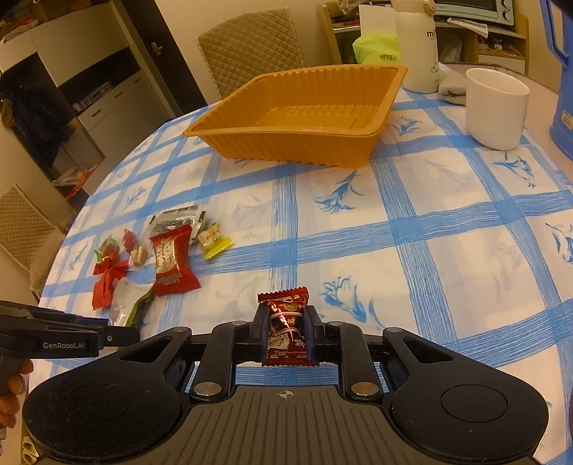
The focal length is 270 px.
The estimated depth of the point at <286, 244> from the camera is 24.6 cm.
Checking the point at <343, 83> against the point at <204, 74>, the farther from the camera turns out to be the point at <204, 74>.
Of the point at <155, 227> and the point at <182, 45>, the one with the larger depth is the point at <182, 45>.
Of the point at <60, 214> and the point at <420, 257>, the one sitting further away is the point at <60, 214>.
